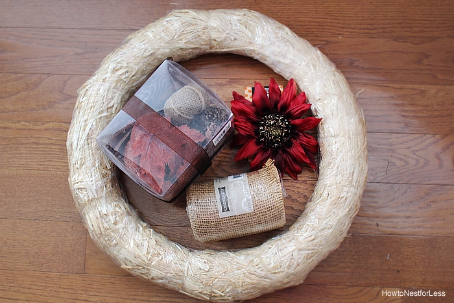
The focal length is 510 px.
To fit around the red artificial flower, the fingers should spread 13.2 centimeters.
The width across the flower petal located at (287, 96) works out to 1.7 centimeters.
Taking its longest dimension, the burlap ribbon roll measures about 13.6 centimeters.
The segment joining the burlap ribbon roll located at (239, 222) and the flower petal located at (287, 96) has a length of 19.3 centimeters.
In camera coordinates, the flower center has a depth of 73.4 centimeters.
